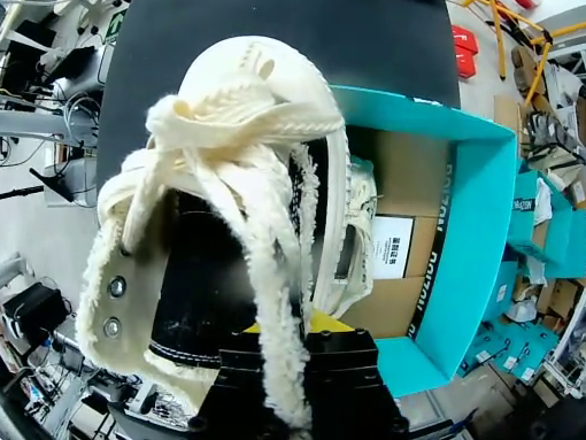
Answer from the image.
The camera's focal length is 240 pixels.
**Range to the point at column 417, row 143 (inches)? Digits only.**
13.5

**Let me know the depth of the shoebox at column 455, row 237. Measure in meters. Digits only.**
0.322

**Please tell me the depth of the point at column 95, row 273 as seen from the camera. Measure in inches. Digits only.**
2.7

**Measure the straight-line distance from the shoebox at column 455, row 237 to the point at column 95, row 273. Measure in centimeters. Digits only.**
42.0

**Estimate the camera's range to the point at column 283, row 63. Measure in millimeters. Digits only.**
91

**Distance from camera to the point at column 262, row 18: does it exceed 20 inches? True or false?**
false

